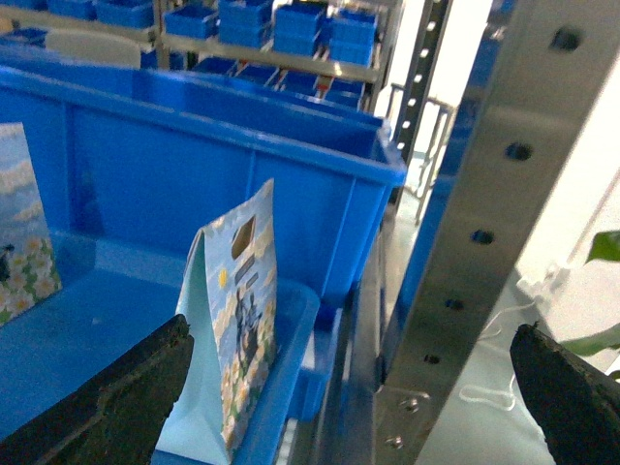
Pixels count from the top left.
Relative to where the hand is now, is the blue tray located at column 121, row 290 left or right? left
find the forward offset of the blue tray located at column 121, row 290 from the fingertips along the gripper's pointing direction 9.2 inches
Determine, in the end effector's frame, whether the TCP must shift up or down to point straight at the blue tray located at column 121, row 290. down
